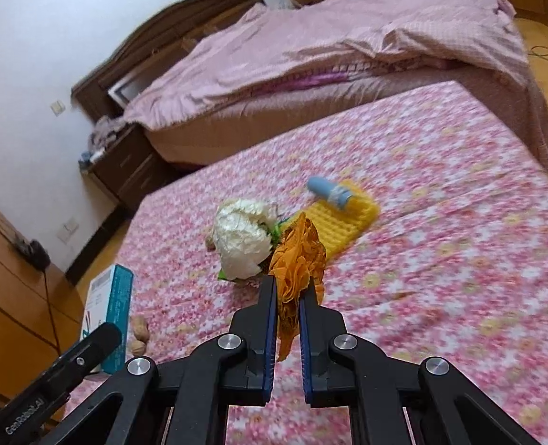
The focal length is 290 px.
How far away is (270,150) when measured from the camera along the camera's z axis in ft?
1.343

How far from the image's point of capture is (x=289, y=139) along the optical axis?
0.401 meters

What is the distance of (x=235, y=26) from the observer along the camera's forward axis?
80.18 inches

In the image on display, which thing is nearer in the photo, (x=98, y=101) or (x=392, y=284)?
(x=392, y=284)

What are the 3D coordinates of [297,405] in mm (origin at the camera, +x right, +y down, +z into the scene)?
(14, 123, 170)

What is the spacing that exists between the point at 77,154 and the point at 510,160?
2.141 meters

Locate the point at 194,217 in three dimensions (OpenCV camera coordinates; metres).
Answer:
(-0.108, -0.006, 0.390)

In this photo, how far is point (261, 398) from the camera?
0.227ft

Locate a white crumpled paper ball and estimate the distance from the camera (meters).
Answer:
[242, 244], 0.220 meters

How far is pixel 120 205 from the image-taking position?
1719 mm

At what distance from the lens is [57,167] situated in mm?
1541

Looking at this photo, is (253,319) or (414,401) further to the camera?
(253,319)

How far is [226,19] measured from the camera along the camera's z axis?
2123 millimetres

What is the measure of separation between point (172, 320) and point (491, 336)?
27.8cm

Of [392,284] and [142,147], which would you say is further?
[142,147]

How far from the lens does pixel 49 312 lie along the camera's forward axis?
37.12 inches

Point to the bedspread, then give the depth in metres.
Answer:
[464, 263], 0.174 metres

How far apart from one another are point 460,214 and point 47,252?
2162mm

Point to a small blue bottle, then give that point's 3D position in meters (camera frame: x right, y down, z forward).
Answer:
(330, 191), at (0.049, -0.026, 0.249)

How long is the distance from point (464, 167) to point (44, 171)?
211.0 centimetres
